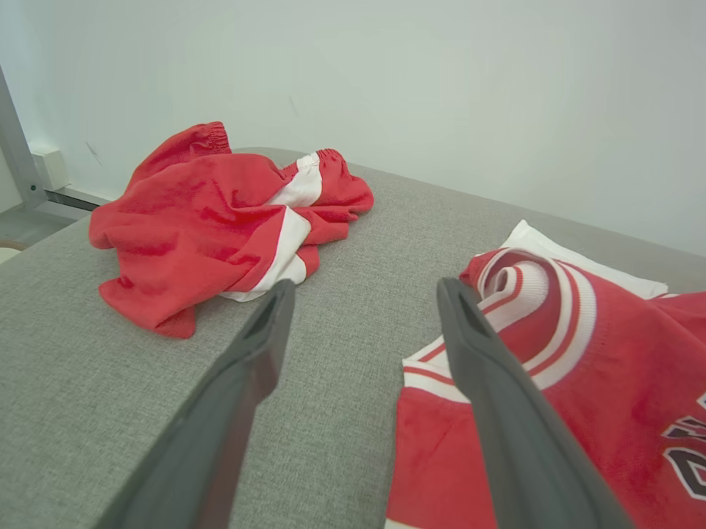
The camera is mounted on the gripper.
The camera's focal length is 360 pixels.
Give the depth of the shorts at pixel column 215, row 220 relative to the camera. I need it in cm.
I'd say 25.4 cm.

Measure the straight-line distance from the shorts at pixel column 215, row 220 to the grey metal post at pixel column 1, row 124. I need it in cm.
Estimated: 71.1 cm.

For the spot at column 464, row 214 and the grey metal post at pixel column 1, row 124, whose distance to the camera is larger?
That would be the grey metal post at pixel column 1, row 124.

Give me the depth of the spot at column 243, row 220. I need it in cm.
That's 25.5 cm.

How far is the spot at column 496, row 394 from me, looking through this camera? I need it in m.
That's 0.069 m.

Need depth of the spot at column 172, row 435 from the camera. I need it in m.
Roughly 0.062 m.

